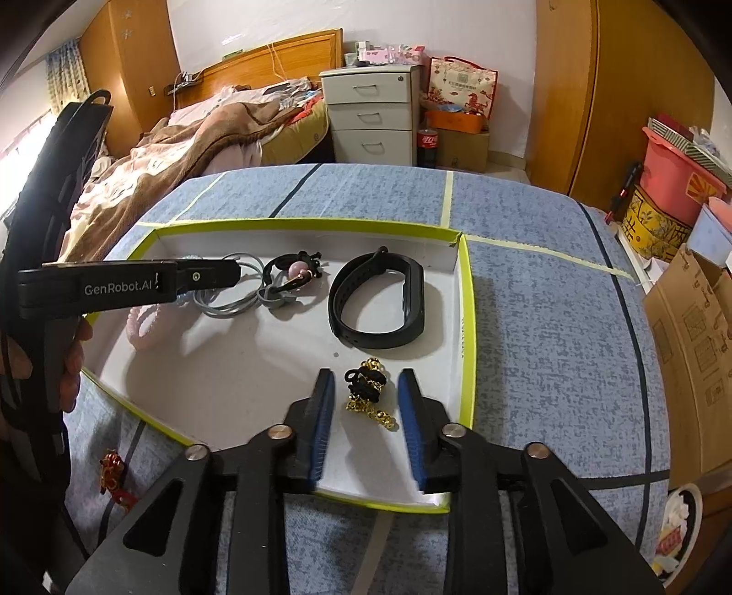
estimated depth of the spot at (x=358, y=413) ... 12.9 centimetres
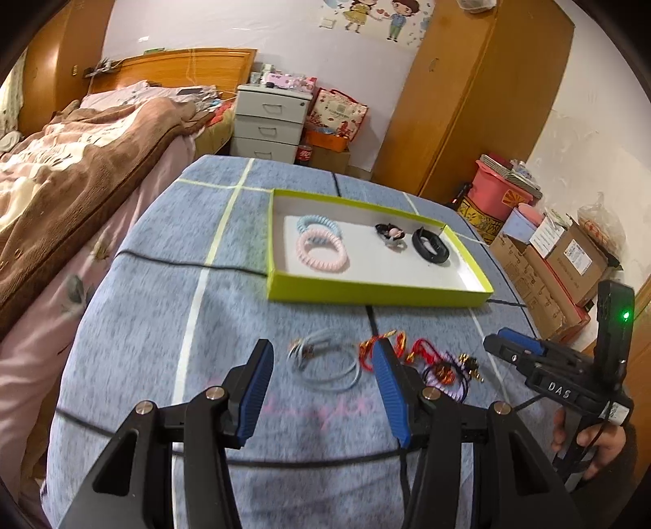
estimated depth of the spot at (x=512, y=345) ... 17.0 centimetres
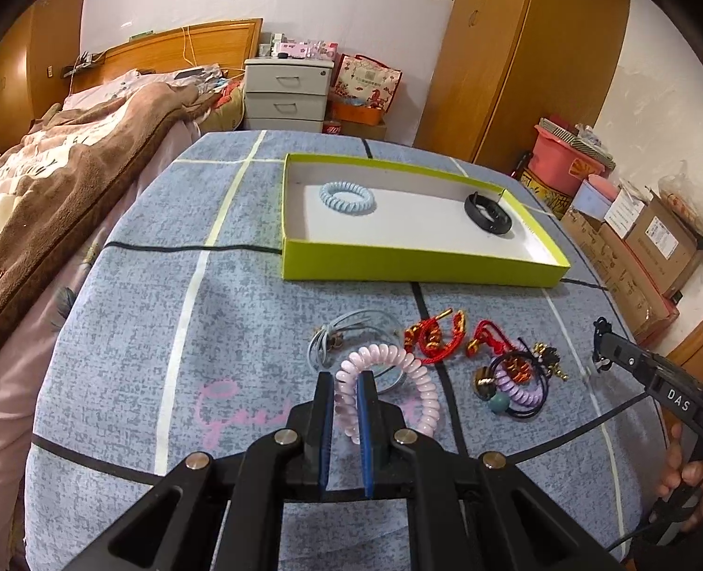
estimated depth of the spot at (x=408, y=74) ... 139.7 centimetres
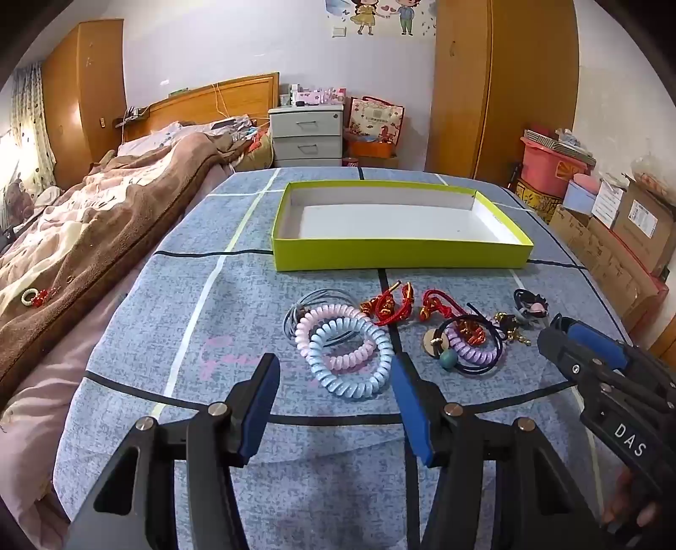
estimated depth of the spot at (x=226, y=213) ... 32.5 centimetres
